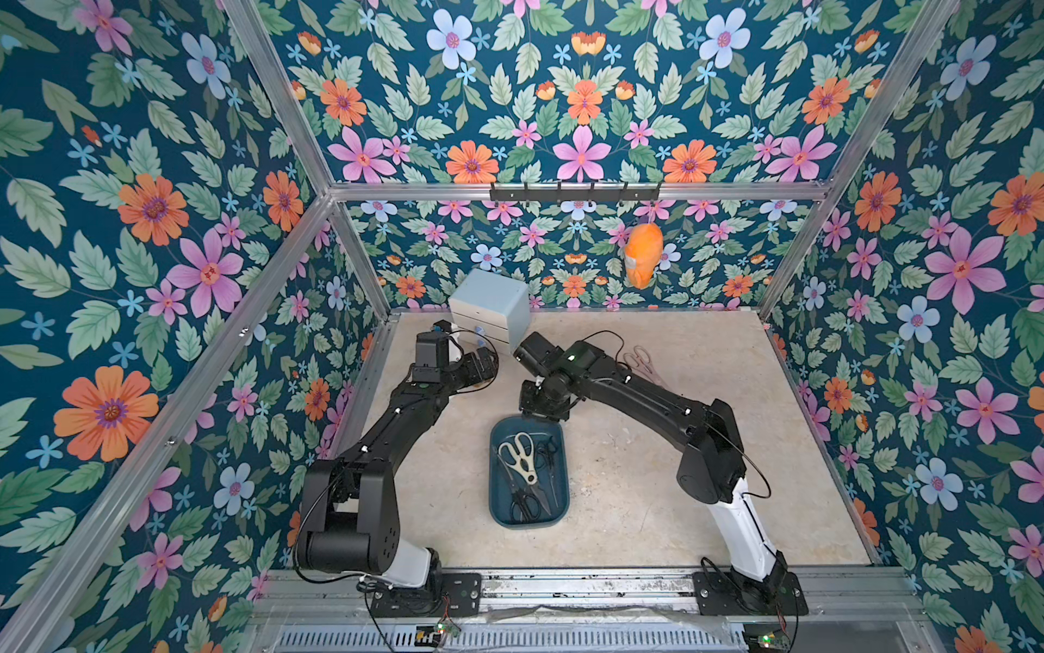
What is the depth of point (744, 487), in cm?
59.1
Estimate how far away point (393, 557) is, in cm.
48.1
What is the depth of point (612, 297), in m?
1.24
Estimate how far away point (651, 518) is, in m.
0.85
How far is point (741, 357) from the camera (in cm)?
112.1
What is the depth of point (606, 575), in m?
0.78
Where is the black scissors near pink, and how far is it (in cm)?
(549, 447), 93.4 cm
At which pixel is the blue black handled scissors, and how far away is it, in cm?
(520, 507), 84.6 cm
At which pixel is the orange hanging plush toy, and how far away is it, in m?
(644, 255), 0.988 m
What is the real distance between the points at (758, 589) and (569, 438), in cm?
46.5
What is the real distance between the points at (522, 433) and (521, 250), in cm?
50.0
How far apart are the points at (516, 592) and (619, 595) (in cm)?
19.7
